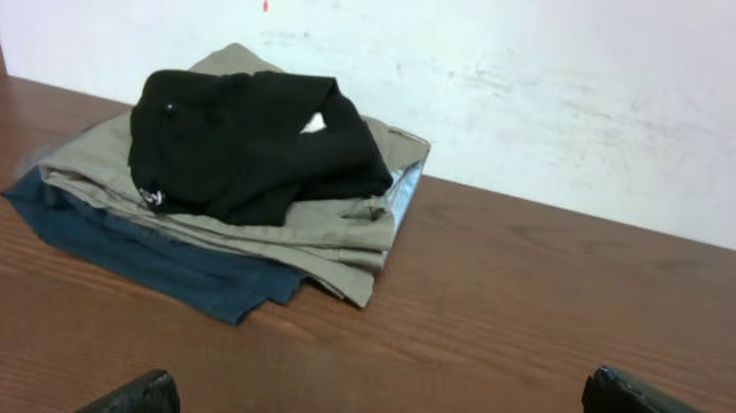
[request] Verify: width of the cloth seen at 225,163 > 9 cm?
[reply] Yes.
